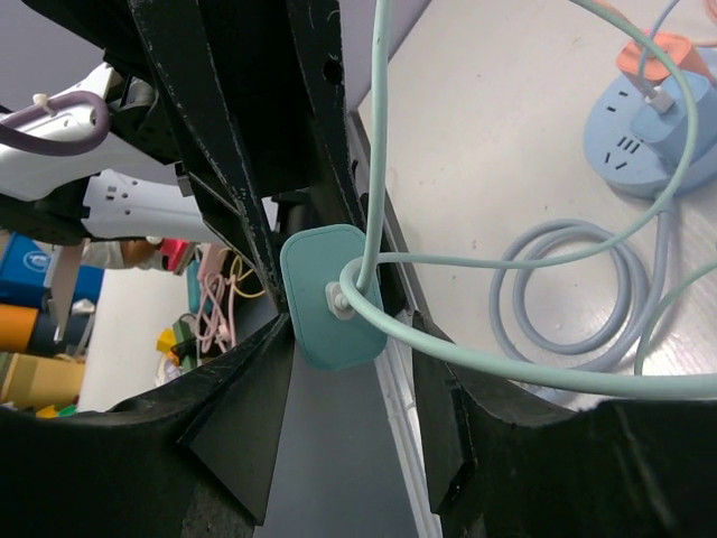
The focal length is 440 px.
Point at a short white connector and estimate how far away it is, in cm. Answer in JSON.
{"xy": [340, 307], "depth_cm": 13.2}
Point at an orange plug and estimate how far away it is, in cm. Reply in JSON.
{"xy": [680, 49], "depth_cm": 26.2}
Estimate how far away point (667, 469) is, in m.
0.03
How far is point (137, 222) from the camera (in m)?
0.45
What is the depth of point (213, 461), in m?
0.07
